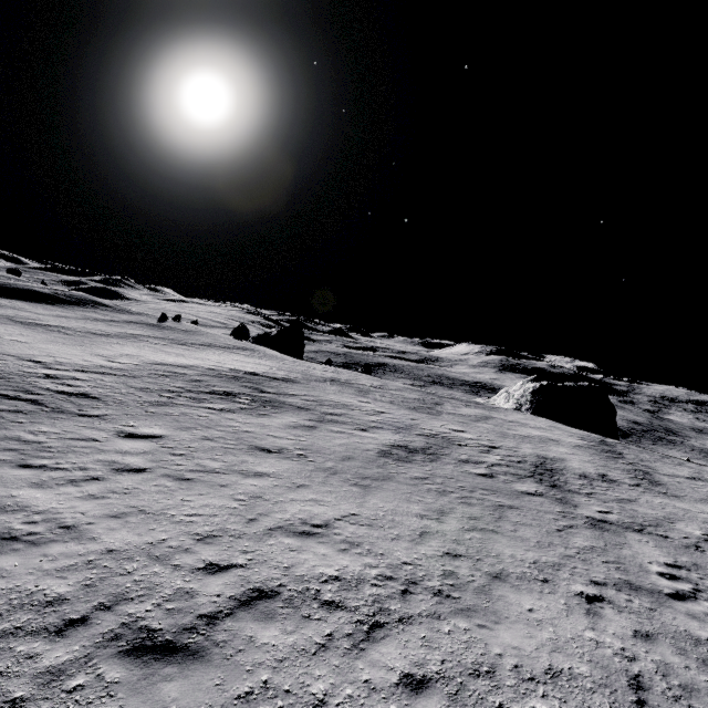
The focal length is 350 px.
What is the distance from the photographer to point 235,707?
4.64 m

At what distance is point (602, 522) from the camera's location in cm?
1373

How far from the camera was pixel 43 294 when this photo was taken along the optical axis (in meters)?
59.2

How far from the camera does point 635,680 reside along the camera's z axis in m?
6.38

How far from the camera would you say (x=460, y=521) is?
11422 mm

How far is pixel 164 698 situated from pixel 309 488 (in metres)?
7.16

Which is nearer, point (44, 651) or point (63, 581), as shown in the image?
point (44, 651)

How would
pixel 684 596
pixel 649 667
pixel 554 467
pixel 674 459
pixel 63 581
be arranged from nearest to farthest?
pixel 63 581 → pixel 649 667 → pixel 684 596 → pixel 554 467 → pixel 674 459

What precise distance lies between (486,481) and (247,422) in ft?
38.3

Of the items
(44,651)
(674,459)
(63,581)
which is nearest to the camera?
(44,651)

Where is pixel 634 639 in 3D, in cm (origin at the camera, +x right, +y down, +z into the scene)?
(590, 602, 745)

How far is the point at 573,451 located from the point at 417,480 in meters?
17.1

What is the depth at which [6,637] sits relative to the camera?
4941 millimetres

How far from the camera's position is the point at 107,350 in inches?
1154

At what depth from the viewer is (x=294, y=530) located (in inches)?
356

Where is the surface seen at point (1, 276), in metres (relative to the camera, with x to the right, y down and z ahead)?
(-71.66, -15.86, 72.00)

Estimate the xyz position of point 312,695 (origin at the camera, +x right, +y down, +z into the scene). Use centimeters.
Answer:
(-58, 481, 499)

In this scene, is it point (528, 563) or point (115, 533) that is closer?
point (115, 533)

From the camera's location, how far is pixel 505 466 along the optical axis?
1892cm

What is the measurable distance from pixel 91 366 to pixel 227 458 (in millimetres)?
15863

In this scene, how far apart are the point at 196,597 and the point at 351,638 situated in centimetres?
281

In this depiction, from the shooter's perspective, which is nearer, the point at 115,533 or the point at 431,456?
the point at 115,533

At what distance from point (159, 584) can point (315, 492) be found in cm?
552
